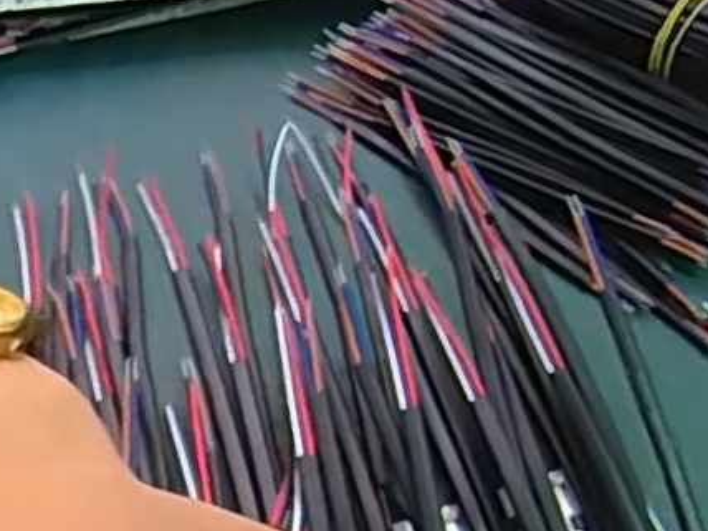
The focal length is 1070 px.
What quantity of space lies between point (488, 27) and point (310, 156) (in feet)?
0.264

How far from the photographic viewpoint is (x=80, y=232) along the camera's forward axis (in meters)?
0.319

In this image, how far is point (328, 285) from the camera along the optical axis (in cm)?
30.1

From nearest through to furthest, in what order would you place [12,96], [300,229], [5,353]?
[5,353] < [300,229] < [12,96]

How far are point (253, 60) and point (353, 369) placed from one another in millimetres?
149

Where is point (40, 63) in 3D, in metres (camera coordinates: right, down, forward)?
(-0.112, -0.072, 0.389)

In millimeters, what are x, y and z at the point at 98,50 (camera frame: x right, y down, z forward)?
(-93, -79, 397)

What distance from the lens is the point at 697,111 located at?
12.91 inches

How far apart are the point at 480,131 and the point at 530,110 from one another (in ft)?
0.058

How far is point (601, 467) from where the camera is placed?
0.251m

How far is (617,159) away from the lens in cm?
31.9

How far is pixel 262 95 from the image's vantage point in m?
0.367

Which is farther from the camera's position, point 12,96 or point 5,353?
point 12,96

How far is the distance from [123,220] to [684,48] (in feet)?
0.596

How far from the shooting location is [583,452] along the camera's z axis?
25.4cm

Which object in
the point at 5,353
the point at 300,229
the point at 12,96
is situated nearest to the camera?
the point at 5,353

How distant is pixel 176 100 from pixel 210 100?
13 millimetres

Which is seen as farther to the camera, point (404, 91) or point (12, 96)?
point (12, 96)

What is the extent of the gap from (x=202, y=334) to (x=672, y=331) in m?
0.128

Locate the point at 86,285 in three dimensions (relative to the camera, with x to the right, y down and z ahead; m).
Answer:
(-0.073, 0.005, 0.299)

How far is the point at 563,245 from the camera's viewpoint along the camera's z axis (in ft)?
1.022

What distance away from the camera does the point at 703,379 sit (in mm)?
280
